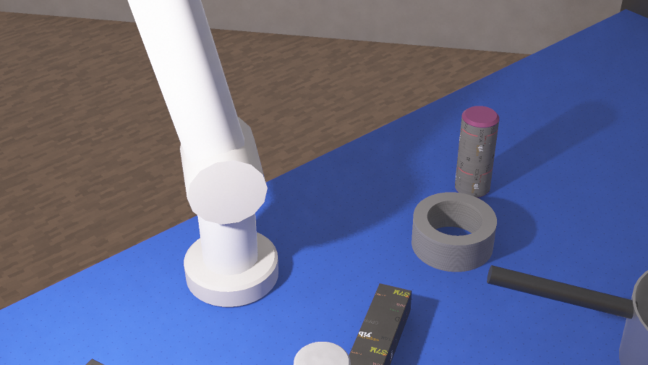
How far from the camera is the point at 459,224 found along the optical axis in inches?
50.38

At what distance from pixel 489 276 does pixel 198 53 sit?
16.40 inches

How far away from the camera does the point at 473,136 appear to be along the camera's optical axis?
1.268 m

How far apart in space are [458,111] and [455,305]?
466mm

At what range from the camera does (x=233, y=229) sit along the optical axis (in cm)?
111.4

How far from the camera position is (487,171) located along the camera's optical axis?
1.308 metres

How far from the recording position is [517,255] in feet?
4.055

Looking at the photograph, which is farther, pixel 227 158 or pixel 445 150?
pixel 445 150

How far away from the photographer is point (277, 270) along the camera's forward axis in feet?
3.901

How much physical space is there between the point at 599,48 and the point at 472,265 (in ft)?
2.256

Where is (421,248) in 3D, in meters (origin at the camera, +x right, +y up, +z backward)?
(0.132, -0.089, -1.218)

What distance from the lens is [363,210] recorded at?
1.316m

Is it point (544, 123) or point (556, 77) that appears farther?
point (556, 77)

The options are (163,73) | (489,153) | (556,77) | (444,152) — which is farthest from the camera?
(556,77)

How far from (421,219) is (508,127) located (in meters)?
0.342

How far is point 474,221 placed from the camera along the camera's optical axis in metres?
1.258

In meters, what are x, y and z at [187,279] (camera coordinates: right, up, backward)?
(-0.179, -0.127, -1.173)
